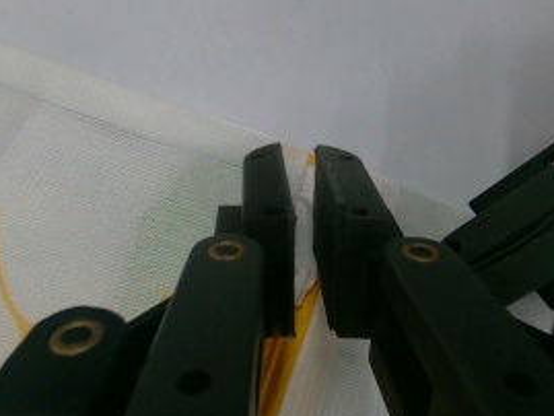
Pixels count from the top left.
Using depth, how far is pixel (357, 225) from pixel (452, 200) in centimeters?
7.2 centimeters.

depth of pixel (101, 316)
Report lengths in centimeters.
5.3 centimeters.

Estimate how far from the lens pixel (452, 200) is. Report lengths in centimeters.
12.7 centimeters.

how far between pixel (50, 153) and pixel (104, 106)
Report lengths in centimeters.
1.9 centimeters.

Measure the straight-line distance from pixel (85, 204) to pixel (101, 316). Report lengths in centimeters.
6.0 centimeters.

Need depth of pixel (114, 114) from the camera. Report lengths in centimeters.
11.7 centimeters.

Need depth of pixel (357, 225) from the camera. Report lengths in centimeters.
6.5 centimeters.

